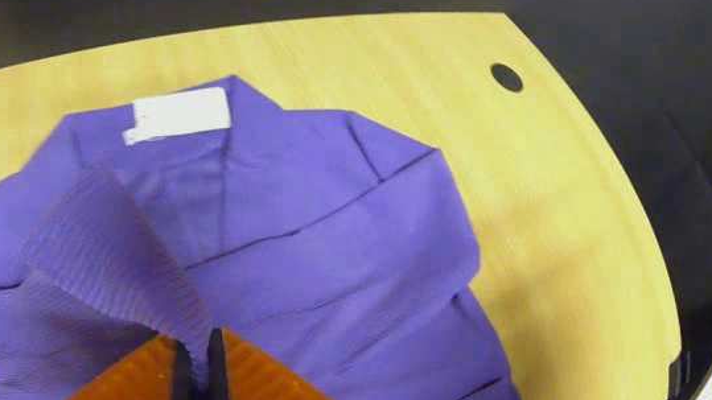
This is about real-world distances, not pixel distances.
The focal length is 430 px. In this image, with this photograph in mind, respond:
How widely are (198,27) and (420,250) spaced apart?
0.371 meters

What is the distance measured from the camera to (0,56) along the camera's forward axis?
316 millimetres

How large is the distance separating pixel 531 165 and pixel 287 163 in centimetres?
31.9

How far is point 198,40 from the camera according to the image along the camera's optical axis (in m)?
0.440

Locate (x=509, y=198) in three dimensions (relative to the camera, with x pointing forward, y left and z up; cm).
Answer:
(47.7, -18.3, -0.1)

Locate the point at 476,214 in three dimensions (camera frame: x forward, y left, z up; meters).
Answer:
(0.450, -0.133, -0.019)

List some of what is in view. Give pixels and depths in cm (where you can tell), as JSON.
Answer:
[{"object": "wooden table", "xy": [580, 214]}, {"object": "purple garment", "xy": [330, 267], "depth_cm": 35.0}, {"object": "sleeve", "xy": [111, 259]}]

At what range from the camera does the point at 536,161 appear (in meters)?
0.521

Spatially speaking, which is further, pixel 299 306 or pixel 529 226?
pixel 529 226

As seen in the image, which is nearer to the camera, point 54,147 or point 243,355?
point 243,355

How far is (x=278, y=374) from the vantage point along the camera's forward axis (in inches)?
4.57

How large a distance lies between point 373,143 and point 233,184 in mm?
155

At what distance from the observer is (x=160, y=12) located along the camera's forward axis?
1.234ft

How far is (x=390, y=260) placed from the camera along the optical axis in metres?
0.373

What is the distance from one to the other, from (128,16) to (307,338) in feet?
1.318

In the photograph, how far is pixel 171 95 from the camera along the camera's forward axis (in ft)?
1.282

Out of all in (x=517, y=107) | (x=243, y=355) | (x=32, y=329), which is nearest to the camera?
(x=243, y=355)

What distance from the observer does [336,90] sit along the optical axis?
0.478 meters
